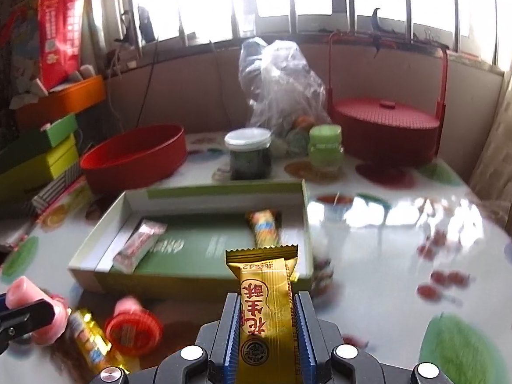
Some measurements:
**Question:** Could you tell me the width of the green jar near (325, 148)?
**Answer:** I'd estimate 0.052m.

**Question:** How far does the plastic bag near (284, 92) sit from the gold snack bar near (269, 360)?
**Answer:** Roughly 0.432m.

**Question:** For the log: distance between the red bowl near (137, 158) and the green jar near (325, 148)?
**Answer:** Estimated: 0.293m.

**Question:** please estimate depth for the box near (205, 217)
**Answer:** 0.332m, roughly.

